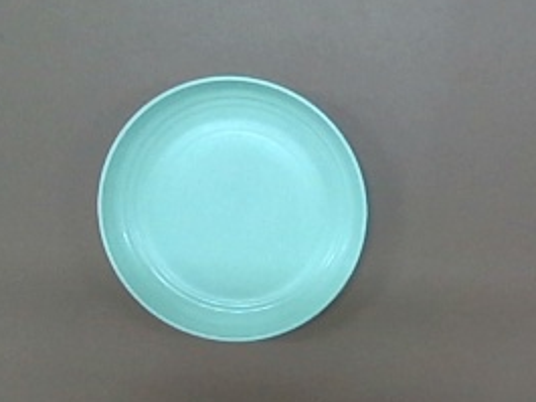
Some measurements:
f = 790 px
Prompt: Can you estimate how wide the green plate actually is in mm? Format: JSON
Response: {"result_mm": 200}

